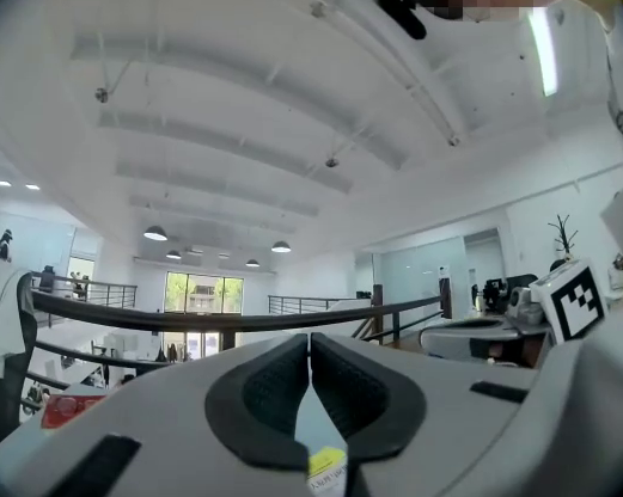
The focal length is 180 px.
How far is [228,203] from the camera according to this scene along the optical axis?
4934 millimetres

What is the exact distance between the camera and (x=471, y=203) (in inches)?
96.32

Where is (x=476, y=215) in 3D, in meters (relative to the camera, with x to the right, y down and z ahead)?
(2.809, -0.567, 2.434)

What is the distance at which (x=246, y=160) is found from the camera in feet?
11.848

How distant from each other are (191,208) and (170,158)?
1.874 metres

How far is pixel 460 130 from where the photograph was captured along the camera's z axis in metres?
2.165

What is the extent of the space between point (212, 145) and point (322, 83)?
2.288 m

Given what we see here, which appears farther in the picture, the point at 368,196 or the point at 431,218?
the point at 368,196

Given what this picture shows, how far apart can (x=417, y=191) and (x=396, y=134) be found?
1.227 meters

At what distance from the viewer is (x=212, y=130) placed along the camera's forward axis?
2.805 meters

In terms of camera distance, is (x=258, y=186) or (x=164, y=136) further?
(x=258, y=186)

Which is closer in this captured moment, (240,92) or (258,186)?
(240,92)

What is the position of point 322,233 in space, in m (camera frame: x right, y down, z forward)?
(0.339, -0.475, 5.677)

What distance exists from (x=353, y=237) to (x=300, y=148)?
2.517 m

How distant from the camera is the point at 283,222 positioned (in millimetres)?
6324

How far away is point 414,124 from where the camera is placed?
252.7 cm

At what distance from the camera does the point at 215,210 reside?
17.101ft

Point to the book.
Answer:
[329,474]
